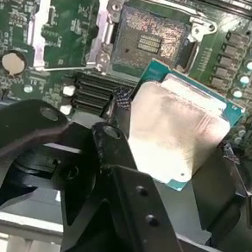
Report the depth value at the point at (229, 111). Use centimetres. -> Approximately 14.1 cm.
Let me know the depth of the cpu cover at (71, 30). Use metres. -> Somewhere near 0.305 m.
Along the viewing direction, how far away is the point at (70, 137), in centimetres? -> Around 10.9 cm.
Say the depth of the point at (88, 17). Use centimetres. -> Estimated at 29.9 cm.
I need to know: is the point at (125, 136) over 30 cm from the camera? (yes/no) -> No
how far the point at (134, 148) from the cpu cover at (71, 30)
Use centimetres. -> About 18.7 cm, straight-line.
